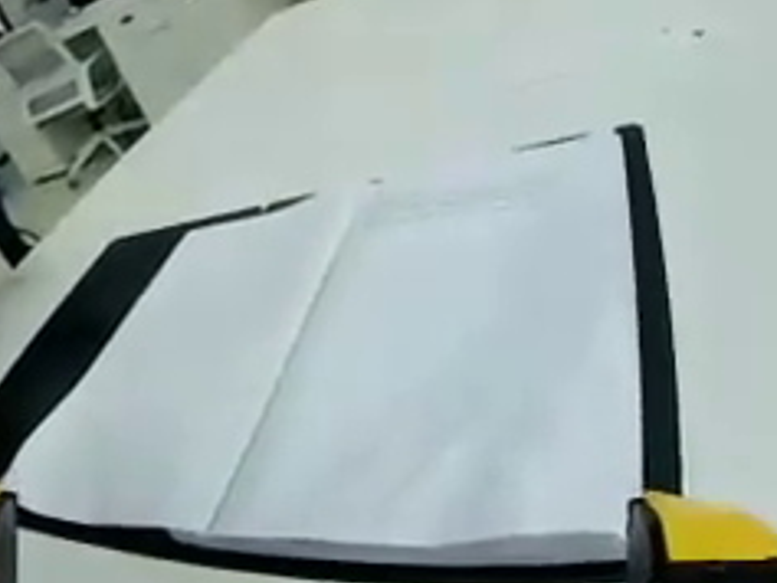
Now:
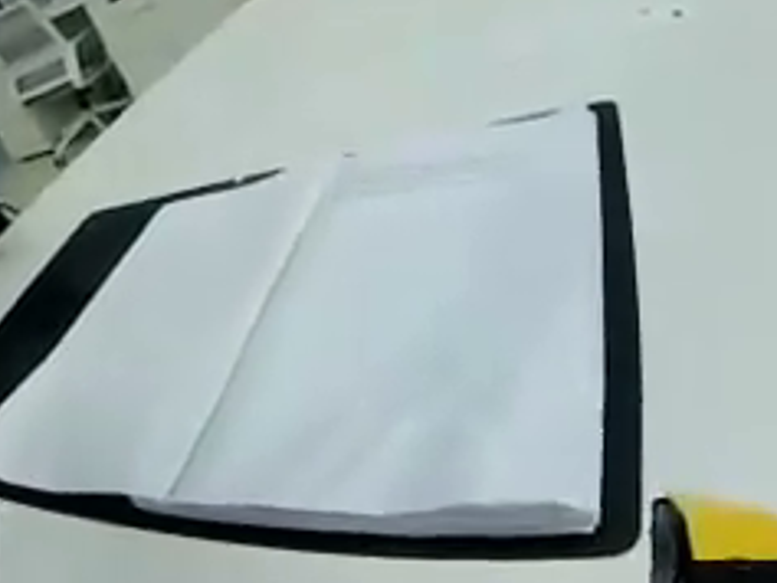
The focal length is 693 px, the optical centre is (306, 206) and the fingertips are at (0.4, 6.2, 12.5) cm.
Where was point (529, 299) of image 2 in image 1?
[565, 328]
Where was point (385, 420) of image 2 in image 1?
[426, 453]
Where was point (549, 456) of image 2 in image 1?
[591, 487]
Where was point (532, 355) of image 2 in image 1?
[569, 384]
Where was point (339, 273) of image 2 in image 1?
[373, 302]
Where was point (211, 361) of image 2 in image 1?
[245, 392]
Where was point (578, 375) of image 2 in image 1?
[616, 403]
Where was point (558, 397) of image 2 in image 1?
[597, 427]
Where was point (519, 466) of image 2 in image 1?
[561, 496]
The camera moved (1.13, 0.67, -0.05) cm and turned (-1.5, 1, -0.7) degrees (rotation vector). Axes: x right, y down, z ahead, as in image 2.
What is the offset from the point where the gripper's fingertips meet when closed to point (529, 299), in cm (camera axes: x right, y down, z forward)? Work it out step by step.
In image 1: (565, 328)
Lens distortion: too large to triangulate
Depth by eye ~ 31.0 cm
Right of the camera ~ 10.4 cm
Down from the camera ~ 4.4 cm
Offset = (right, down, depth) - fingertips = (10.4, 4.4, 31.0) - (0.4, 6.2, 12.5) = (10.0, -1.8, 18.5) cm
Between the fingers? no
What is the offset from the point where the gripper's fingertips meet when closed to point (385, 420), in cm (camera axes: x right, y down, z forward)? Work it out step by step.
In image 1: (426, 453)
Lens distortion: too large to triangulate
Depth by eye ~ 28.4 cm
Right of the camera ~ 3.4 cm
Down from the camera ~ 9.1 cm
Offset = (right, down, depth) - fingertips = (3.4, 9.1, 28.4) - (0.4, 6.2, 12.5) = (3.0, 2.9, 15.9) cm
Between the fingers? no
